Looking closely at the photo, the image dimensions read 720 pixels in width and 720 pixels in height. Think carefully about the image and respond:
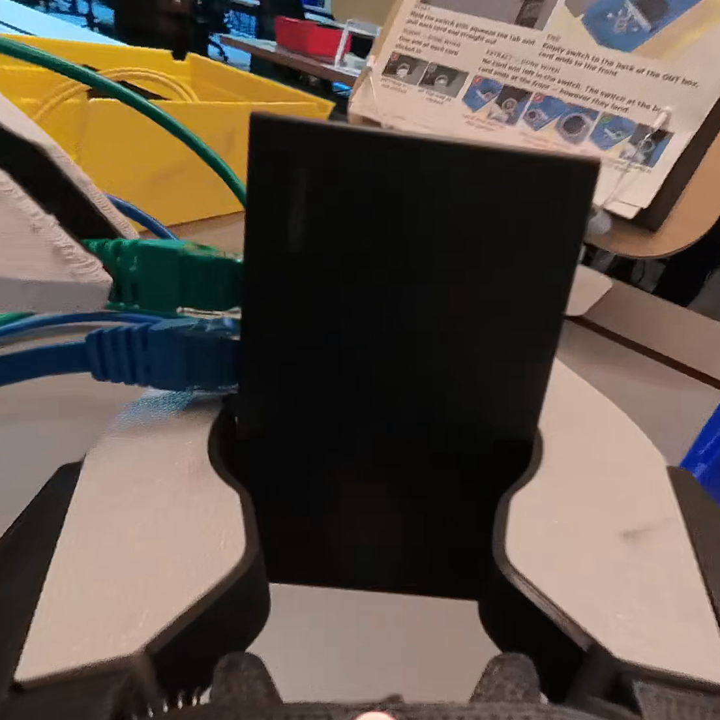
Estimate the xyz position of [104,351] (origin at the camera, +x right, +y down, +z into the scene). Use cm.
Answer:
(-4.7, -0.1, 9.9)

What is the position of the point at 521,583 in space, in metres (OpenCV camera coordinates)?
(0.022, 0.030, 0.068)

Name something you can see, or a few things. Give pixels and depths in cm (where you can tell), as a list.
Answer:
- black switch [399, 331]: 8.7 cm
- green plug [169, 273]: 9.0 cm
- yellow bin [156, 134]
- blue plug [162, 355]: 9.8 cm

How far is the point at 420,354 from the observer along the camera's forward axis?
0.09 m

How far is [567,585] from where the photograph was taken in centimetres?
6.7

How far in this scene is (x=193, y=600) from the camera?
6.6cm

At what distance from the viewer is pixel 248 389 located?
9.1 cm

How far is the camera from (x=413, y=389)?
0.294 feet

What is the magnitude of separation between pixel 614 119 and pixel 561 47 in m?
0.08

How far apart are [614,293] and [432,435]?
21.85 inches

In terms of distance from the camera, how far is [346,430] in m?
0.09

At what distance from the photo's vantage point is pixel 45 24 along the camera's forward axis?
98.2 cm

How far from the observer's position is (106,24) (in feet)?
11.33
